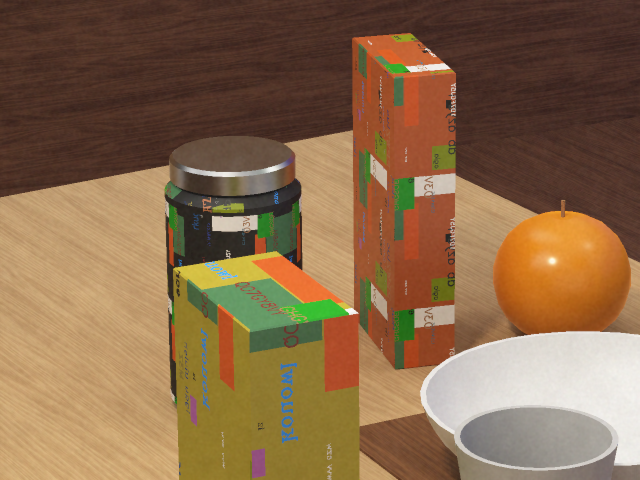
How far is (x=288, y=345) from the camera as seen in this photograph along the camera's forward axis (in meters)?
1.310

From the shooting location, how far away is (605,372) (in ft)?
5.299

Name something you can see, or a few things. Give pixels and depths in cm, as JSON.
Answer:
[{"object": "box", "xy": [404, 198], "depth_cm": 166.1}]

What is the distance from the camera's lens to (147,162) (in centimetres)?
470.3

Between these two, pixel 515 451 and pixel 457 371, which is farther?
pixel 457 371

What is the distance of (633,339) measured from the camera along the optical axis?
1.615m

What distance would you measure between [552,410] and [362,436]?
0.188m

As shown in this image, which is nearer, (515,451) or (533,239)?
(515,451)

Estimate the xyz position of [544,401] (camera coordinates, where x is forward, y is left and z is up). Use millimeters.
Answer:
(1605, -125, -90)

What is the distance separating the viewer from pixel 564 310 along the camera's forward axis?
1.696 metres

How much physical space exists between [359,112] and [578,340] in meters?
0.205

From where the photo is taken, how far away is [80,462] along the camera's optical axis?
5.165 ft

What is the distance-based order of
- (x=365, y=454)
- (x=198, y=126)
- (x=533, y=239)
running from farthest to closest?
(x=198, y=126) → (x=533, y=239) → (x=365, y=454)

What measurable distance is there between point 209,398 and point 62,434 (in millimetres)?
270

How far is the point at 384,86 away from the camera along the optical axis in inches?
65.24

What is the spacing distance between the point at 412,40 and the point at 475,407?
24.7 centimetres

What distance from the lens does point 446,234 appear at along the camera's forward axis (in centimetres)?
167.6

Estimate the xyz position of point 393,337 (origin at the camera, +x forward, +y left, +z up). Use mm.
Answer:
(1691, -43, -57)
